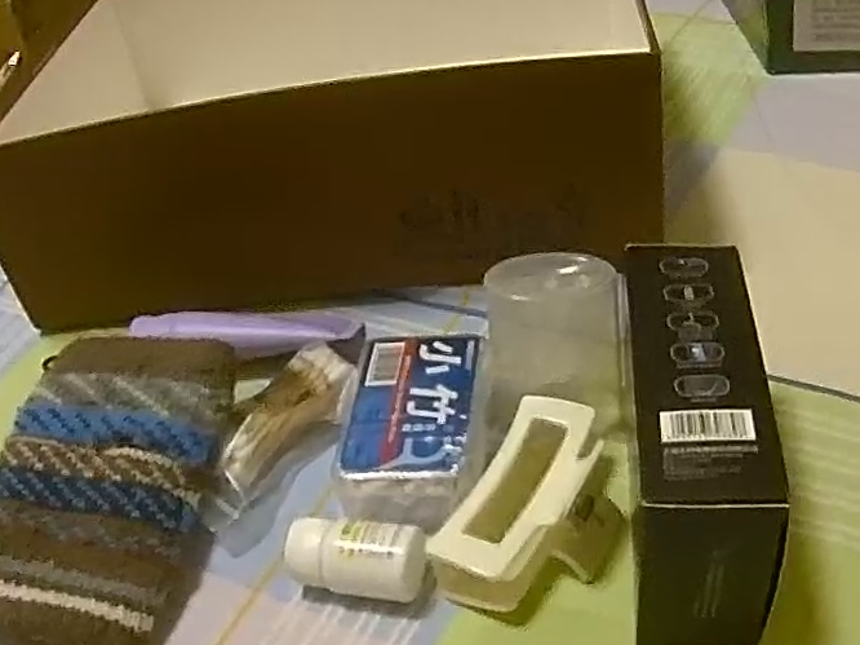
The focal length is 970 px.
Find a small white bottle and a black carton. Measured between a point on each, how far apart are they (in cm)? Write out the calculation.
Small white bottle: pixel (358, 559), depth ≈ 33.9 cm
Black carton: pixel (709, 459), depth ≈ 27.4 cm
Gap across the image ≈ 11.2 cm
Depth gap = 33.9 - 27.4 = 6.5 cm
Straight-line distance = √(gap across the image² + depth gap²) = √(11.2² + 6.5²) = 12.9 cm
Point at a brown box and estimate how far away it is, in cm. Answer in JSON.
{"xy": [415, 97], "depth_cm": 38.9}
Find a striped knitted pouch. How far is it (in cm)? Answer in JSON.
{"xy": [85, 559], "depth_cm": 35.4}
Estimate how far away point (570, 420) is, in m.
0.365
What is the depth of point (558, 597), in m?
0.344
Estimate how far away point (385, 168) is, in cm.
41.7
